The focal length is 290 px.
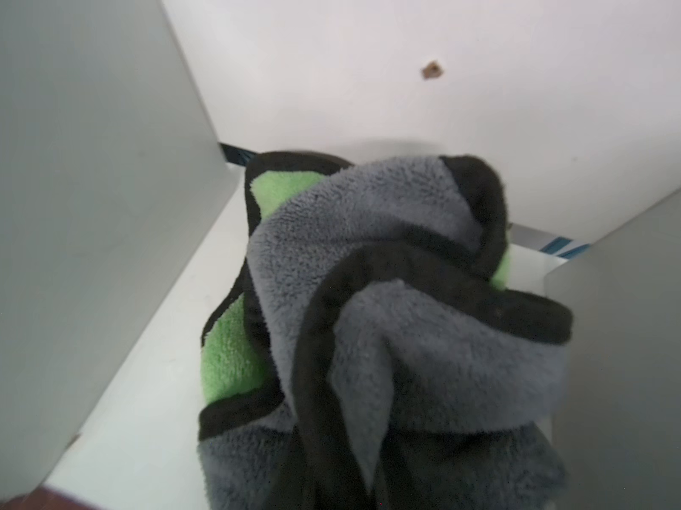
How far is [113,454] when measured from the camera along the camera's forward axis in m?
0.106

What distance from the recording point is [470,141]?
3.84 inches

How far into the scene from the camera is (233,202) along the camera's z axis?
0.159 m

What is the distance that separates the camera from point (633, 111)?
7.7 centimetres

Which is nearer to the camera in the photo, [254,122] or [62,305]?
[62,305]

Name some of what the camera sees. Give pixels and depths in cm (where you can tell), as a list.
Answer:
- shelf board (144, 419): 11.1 cm
- cloth (386, 265)

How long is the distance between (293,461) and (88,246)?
0.092 metres

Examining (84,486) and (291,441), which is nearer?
(291,441)

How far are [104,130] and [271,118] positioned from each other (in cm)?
5.4

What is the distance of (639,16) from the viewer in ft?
0.204

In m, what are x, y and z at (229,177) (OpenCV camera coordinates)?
(-0.060, -0.039, 0.155)

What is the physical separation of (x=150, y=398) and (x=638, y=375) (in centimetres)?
17.0

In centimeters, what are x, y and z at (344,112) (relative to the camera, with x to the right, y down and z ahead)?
(0.2, -4.7, 10.1)

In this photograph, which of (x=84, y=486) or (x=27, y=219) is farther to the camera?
(x=84, y=486)

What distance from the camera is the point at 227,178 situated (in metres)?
0.154

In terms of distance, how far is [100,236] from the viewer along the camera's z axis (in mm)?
100

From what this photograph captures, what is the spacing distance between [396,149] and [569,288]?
0.095 m

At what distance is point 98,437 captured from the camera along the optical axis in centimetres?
10.8
